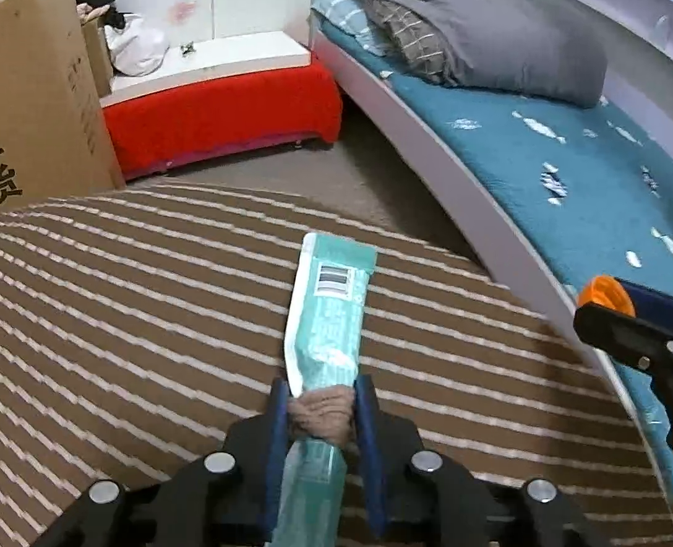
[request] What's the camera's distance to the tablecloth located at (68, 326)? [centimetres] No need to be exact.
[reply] 14 centimetres
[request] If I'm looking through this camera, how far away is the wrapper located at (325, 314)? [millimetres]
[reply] 131 millimetres
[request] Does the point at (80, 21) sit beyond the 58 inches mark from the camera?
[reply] no
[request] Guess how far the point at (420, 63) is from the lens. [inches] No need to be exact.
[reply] 35 inches
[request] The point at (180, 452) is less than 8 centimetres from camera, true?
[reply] no
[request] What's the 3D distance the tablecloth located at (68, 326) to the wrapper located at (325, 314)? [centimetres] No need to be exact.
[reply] 12 centimetres
